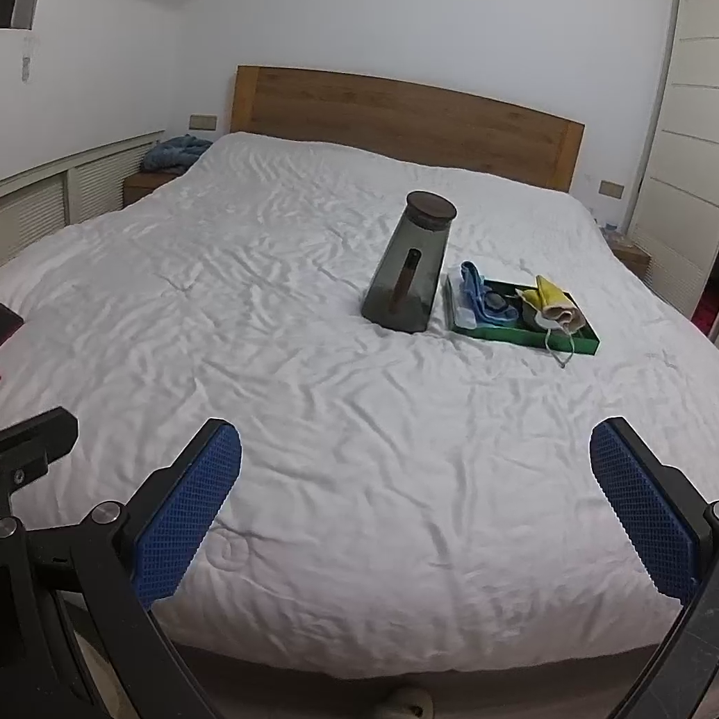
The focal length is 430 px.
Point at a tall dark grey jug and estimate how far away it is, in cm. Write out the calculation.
Location: (399, 301)
Edges: (390, 328), (432, 194)
Apparent span = sqrt((432 - 390)**2 + (328 - 194)**2) = 140 px
Physical span ~ 27.1 cm
Depth = focal length * physical span / apparent span = 430 * 27.1 / 140 = 83.2 cm
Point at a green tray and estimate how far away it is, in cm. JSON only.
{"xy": [518, 333], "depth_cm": 84.8}
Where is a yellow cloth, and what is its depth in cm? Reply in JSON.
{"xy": [549, 298], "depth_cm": 89.3}
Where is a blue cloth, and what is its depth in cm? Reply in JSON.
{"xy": [174, 154], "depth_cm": 187.9}
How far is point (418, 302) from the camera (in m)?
0.820
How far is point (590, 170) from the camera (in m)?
2.310
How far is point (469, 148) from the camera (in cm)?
216.9
